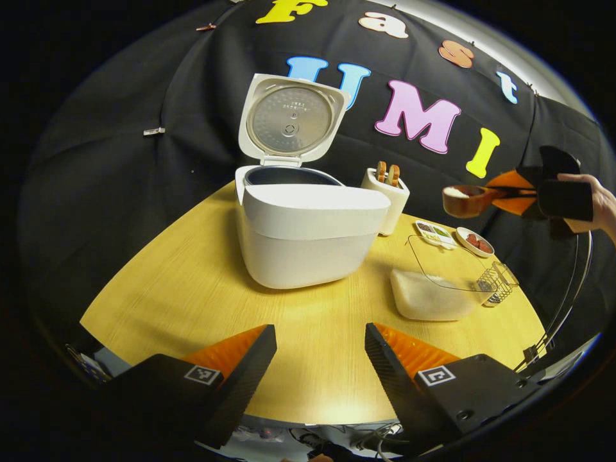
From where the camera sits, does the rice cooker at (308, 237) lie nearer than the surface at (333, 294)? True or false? True
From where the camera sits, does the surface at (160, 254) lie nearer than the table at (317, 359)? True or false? False
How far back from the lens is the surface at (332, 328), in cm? 29.1
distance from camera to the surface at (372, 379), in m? 0.209
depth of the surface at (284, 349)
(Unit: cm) 24.6
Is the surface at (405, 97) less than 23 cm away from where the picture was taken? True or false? False
